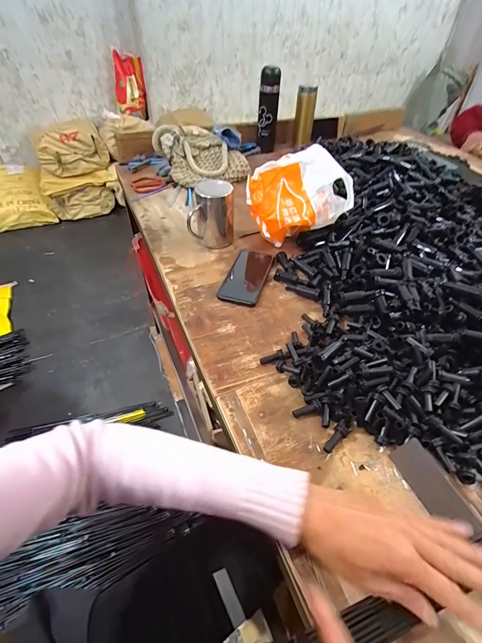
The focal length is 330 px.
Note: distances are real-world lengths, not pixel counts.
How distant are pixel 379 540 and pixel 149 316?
53.87 inches

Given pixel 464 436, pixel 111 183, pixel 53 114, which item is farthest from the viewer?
pixel 53 114

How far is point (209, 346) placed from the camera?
20.41 inches

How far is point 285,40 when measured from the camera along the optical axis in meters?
2.116

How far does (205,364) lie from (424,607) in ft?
1.144

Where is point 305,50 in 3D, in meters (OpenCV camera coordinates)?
(0.417, -1.749, 2.108)

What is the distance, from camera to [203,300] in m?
0.594

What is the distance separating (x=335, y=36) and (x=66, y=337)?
248.6cm

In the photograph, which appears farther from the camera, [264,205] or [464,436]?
[264,205]

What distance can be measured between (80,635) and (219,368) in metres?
0.342

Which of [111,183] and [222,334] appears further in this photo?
[111,183]

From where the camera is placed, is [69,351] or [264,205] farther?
[69,351]

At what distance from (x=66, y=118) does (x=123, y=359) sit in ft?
5.732

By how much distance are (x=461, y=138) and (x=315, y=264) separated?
117.3 cm

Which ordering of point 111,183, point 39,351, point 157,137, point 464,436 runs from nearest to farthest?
point 464,436
point 157,137
point 39,351
point 111,183

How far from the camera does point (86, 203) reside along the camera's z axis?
6.740ft

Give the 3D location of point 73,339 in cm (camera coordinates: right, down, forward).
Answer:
(-74.5, 8.2, 144.5)

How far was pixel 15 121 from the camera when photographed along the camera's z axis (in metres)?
1.952

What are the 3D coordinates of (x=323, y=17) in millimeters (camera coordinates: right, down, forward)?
(509, -1882, 2017)

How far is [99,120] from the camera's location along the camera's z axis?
209.9 cm

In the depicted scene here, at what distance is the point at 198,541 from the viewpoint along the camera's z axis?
0.443 m

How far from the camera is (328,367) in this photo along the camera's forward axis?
1.501ft

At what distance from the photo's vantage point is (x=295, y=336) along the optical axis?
532mm
